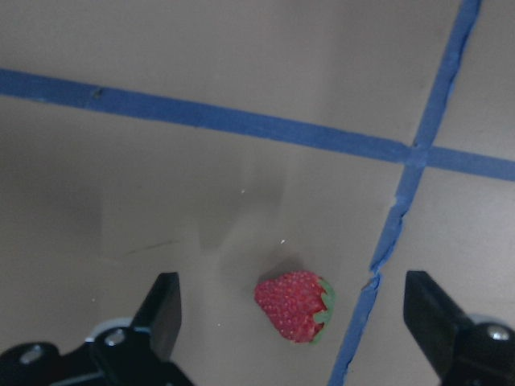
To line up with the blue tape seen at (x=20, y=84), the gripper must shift left.
